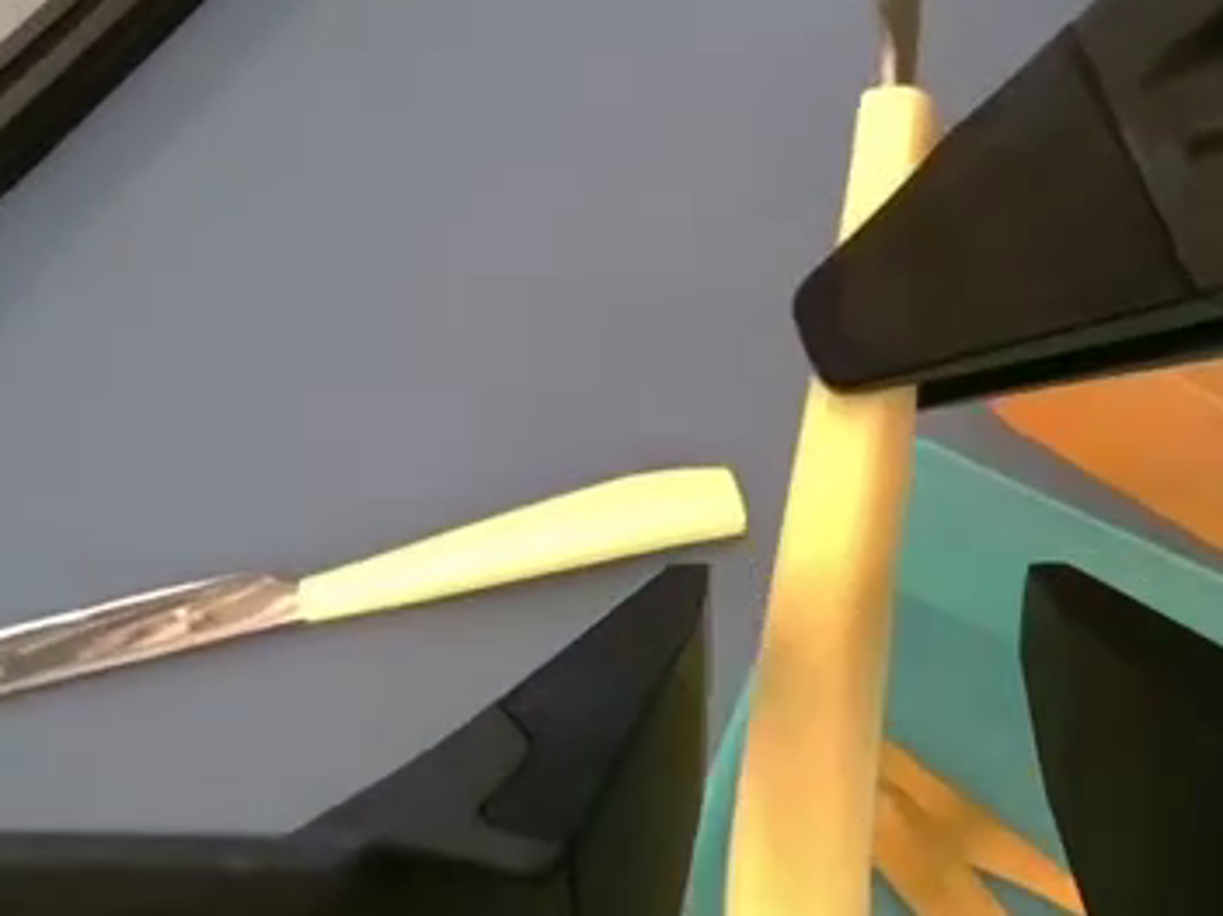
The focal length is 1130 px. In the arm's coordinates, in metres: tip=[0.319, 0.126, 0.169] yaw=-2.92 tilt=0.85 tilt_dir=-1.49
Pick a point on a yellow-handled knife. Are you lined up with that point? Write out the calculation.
Yellow-handled knife: pixel (820, 576)
Going straight down, the gripper lands at: (848, 630)
Offset right in the image ≈ -0.003 m
Offset up in the image ≈ 0.005 m
Image right, in the arm's axes = (cos(yaw), sin(yaw)) = (cos(-2.92), sin(-2.92)) = (-0.976, -0.220)
Image up, in the arm's axes = (-sin(yaw), cos(yaw)) = (0.220, -0.976)
Move = offset right · image right + offset up · image up = -0.003 · (-0.976, -0.220) + 0.005 · (0.220, -0.976) = (0.004, -0.004) m
New position = tip + move = (0.319, 0.126) + (0.004, -0.004) = (0.323, 0.122) m
Length of the move = √(0.004² + (-0.004)²) = 0.006 m
Lined up (within 0.02 m)? 0.006 < 0.02, so yes
